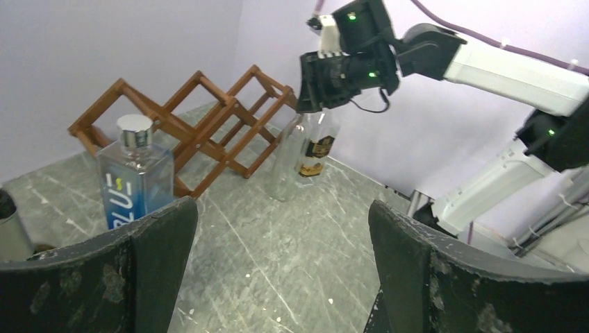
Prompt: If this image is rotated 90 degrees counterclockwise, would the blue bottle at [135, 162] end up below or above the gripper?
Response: below

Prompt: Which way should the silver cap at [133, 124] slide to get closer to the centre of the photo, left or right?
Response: right

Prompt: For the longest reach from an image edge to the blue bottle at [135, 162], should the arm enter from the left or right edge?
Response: right

